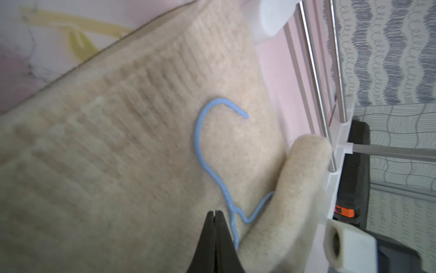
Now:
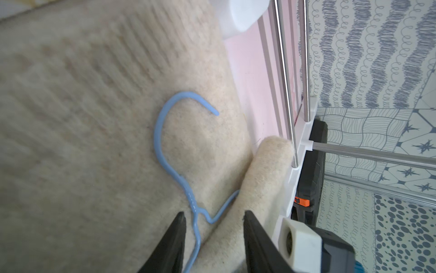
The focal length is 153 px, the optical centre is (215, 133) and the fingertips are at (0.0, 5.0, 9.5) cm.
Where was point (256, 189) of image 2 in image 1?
[294, 185]
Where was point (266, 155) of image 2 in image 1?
[301, 153]
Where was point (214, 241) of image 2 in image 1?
[255, 234]
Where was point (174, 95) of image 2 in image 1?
[215, 98]
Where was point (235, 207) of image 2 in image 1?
[273, 203]
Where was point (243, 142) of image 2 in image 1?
[276, 141]
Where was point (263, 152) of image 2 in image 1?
[298, 151]
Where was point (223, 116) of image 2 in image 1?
[256, 115]
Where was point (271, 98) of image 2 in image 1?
[301, 99]
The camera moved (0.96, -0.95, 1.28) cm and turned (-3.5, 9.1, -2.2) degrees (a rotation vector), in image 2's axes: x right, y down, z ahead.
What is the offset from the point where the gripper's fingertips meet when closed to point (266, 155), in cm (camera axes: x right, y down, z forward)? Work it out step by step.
Same point in image 1: (301, 153)
Lens distortion: small
Corrected for the turn = (301, 153) rotated by (3.5, -9.1, 2.2) degrees = (270, 145)
Parallax in y = 145 − 155 = -10 px
Pixels from centre = 145 − 133 = 12 px
Depth = (focal length × move down − pixels from centre × move ahead) / parallax = (153 × (-0.95) − 12 × 1.28) / (-10) = (-145.35 − 15.36) / (-10) = -160.71 / (-10) = 16.1 cm
Right of the camera = (x − centre x) × depth / focal length = (266 − 215) × 16.1 / 153 = 5.4 cm
Down from the camera = (y − centre y) × depth / focal length = (155 − 133) × 16.1 / 153 = 2.3 cm
Offset = (right, down, depth) − fingertips = (5.4, 2.3, 16.1) − (0.0, 5.0, 9.5) = (5.4, -2.7, 6.6) cm
Between the fingers? no
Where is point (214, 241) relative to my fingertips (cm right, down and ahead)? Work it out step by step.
Same point in image 1: (255, 234)
Lens distortion: small
Corrected for the turn = (255, 234) rotated by (3.5, -9.1, 2.2) degrees = (225, 220)
Parallax in y = 220 − 241 = -21 px
Pixels from centre = 220 − 133 = 87 px
Depth = (focal length × move down − pixels from centre × move ahead) / parallax = (153 × (-0.95) − 87 × 1.28) / (-21) = (-145.35 − 111.36) / (-21) = -256.71 / (-21) = 12.2 cm
Right of the camera ≈ -0.1 cm
Down from the camera ≈ 8.1 cm
Offset = (right, down, depth) − fingertips = (-0.1, 8.1, 12.2) − (0.0, 5.0, 9.5) = (-0.1, 3.1, 2.7) cm
Between the fingers? no
